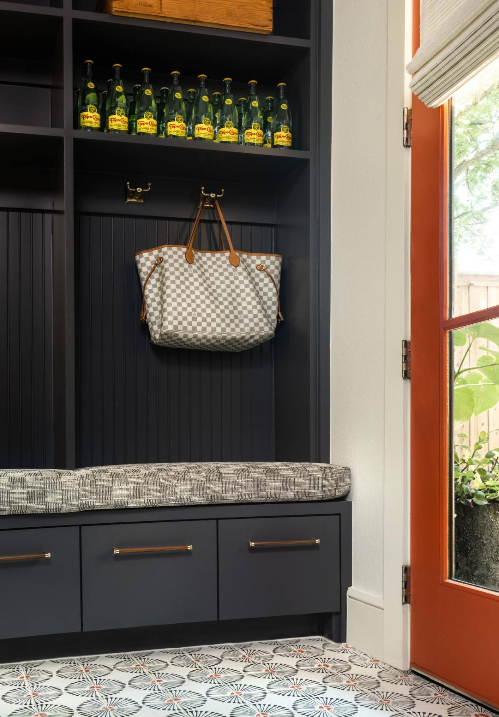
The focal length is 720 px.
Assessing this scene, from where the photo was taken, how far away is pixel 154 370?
2.71 m

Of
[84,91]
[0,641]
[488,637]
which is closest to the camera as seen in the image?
[488,637]

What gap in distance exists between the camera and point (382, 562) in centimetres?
213

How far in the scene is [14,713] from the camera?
1.69 meters

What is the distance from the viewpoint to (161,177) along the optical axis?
2680mm

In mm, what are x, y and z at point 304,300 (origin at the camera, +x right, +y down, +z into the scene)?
(195, -203, 2530)

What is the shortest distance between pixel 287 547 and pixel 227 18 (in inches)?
68.5

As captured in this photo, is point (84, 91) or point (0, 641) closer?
point (0, 641)

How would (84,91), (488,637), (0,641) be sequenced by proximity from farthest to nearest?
(84,91)
(0,641)
(488,637)

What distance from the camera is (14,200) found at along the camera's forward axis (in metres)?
2.55

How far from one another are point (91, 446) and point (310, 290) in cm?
98

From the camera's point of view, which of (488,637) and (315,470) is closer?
(488,637)

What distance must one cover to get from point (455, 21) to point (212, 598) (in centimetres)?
170

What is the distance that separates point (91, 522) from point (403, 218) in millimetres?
1255

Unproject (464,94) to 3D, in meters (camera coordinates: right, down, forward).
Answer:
(0.55, -0.68, 1.84)

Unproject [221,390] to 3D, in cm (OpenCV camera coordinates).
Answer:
(-11, 12, 278)

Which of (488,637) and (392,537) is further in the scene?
(392,537)

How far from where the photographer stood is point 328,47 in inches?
98.1

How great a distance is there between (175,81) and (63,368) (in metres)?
1.09

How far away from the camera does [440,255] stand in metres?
1.94

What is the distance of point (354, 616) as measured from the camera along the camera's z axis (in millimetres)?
2225

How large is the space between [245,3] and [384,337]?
1.24m

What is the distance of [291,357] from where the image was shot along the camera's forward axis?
104 inches
